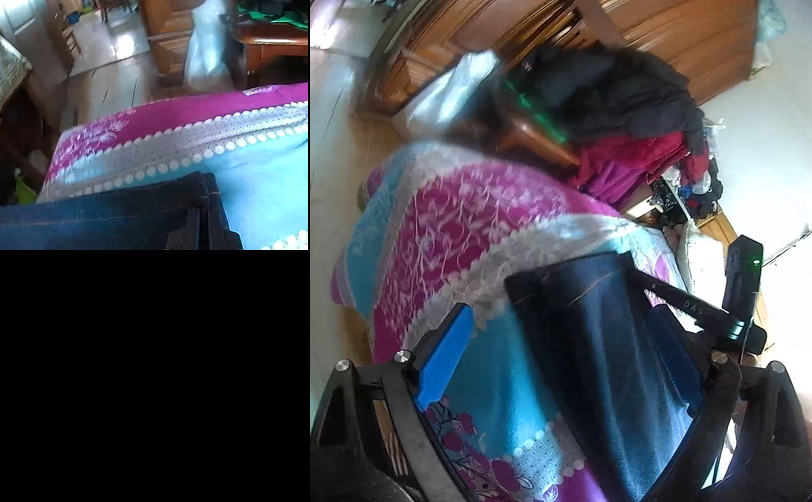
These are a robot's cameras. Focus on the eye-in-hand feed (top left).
When you look at this picture and think about how far things are from the camera, which would you say is nearer, the white plastic bag located at x=209, y=52 or the pants located at x=81, y=239? the pants
For my depth test, please say which of the spot at pixel x=171, y=155 and the spot at pixel x=38, y=113 is the farther object. the spot at pixel x=38, y=113
From where the camera is, is the spot at pixel x=200, y=187 the more distant one compared to the spot at pixel x=288, y=105? Reply YES or NO. NO
From where this photo was taken, how far away is the spot at pixel x=33, y=211? Roughly is fine. Spell it out. seventeen centimetres
please estimate depth for the spot at pixel x=187, y=119
Roughly is fine. Spell it out. twenty-two centimetres
How far into the scene is the spot at pixel x=108, y=1, counting from the camera? Roughly is fine. Spell it out. three hundred twelve centimetres
